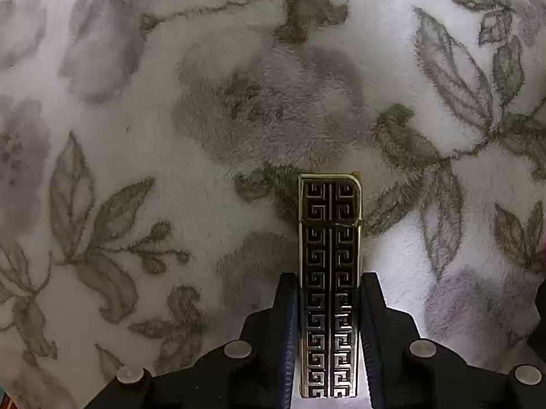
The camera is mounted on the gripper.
How far should the jaws open to grab the patterned lighter? Roughly is fine.
2 centimetres
